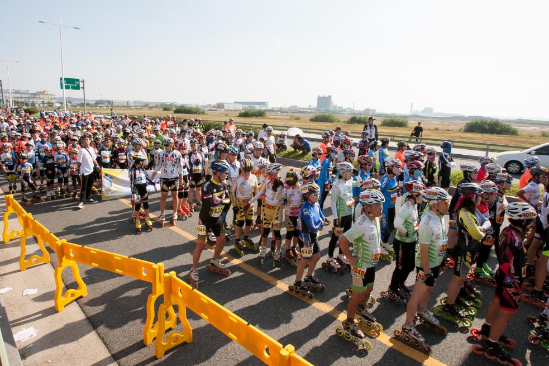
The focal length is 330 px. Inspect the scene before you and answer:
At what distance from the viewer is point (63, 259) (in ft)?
17.5

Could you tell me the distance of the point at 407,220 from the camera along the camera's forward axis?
5269mm

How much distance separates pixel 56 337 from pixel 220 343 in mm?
2328

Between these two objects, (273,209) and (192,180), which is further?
(192,180)

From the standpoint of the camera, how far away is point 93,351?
4432 mm

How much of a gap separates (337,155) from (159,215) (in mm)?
5612

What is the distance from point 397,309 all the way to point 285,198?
272cm

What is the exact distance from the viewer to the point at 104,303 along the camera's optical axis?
5446 mm

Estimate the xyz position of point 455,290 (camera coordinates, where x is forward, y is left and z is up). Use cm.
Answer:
(531, -277, -165)

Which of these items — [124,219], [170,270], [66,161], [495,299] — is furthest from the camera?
[66,161]

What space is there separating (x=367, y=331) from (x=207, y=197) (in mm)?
3319

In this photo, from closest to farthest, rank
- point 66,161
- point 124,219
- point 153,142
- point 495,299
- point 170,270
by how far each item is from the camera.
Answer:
point 495,299 → point 170,270 → point 124,219 → point 66,161 → point 153,142

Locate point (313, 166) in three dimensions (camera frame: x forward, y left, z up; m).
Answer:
(6.64, -0.75, 0.34)

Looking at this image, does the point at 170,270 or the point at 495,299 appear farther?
the point at 170,270

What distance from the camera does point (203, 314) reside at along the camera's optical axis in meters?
3.97

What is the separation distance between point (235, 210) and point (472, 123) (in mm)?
60722

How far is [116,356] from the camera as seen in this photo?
4.38 m

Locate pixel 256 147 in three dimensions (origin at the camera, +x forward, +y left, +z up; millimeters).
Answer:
(9245, 516, 1002)

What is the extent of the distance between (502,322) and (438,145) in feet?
86.6

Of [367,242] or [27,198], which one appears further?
[27,198]

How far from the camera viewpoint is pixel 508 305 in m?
4.35

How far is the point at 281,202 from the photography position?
6.95 metres

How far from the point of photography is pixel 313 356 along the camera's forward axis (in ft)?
14.8
